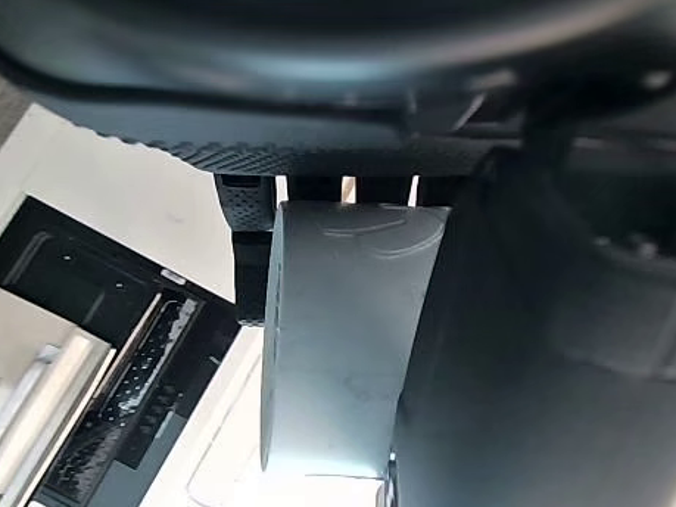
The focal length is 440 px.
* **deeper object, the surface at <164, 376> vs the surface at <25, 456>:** surface at <164, 376>
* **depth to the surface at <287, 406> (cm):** 9
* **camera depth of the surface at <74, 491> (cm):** 98
